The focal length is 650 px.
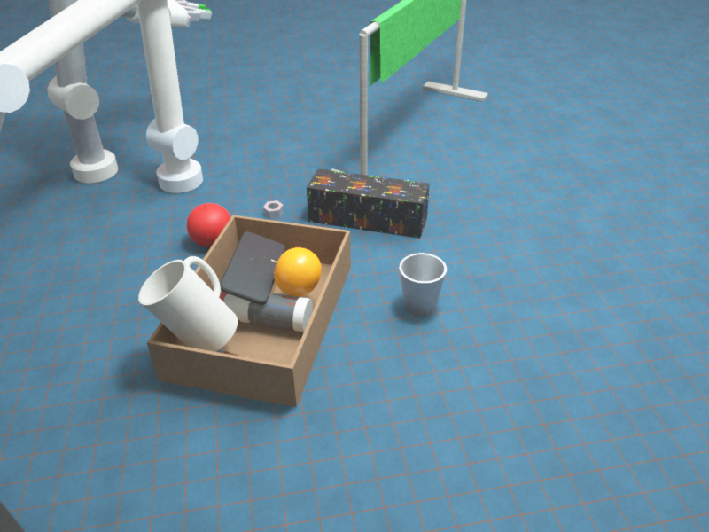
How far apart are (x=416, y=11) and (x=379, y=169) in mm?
308

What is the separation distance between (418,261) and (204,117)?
77.6 centimetres

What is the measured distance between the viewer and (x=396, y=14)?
45.54 inches

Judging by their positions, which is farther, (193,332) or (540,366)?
(540,366)

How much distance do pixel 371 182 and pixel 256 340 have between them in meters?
0.369

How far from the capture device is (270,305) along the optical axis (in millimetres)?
936

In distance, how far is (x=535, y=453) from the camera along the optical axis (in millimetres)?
795

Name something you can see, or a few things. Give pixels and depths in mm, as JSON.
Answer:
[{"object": "nut", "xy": [273, 209], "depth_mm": 1185}, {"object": "bottle", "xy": [272, 311], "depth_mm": 934}, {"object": "phone", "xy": [252, 269], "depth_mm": 971}, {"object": "box", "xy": [368, 202], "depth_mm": 1121}]

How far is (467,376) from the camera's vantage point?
2.928ft

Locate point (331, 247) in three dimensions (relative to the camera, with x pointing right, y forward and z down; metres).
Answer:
(-0.038, 1.058, -0.030)

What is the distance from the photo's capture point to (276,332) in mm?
958

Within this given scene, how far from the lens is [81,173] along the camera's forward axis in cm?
127.6

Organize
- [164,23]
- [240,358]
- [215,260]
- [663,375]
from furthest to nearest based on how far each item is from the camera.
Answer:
[164,23] → [215,260] → [663,375] → [240,358]

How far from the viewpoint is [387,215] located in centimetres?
112.7

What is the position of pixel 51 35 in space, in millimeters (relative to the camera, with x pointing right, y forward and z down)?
(-429, 918, -326)

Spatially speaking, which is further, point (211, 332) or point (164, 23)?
point (164, 23)

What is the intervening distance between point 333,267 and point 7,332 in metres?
0.499

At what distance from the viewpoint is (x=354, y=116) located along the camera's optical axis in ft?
4.963
